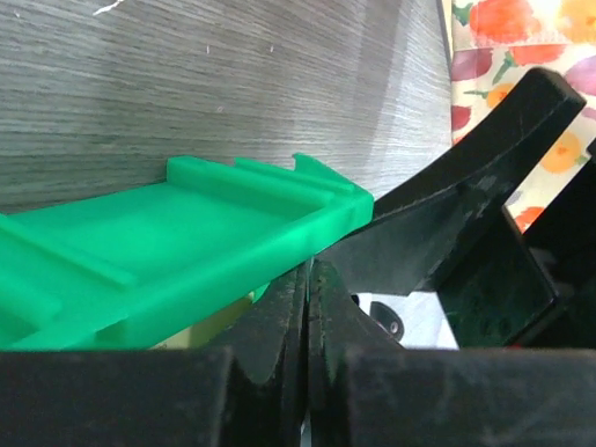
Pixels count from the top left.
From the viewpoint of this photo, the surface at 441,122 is 0.493 meters away.
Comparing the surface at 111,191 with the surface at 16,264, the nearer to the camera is the surface at 16,264.
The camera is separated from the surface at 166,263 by 0.115 meters.
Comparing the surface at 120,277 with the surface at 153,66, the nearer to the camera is the surface at 120,277.
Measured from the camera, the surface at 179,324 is 0.100 meters away.
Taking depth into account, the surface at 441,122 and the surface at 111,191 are 0.392 meters apart.
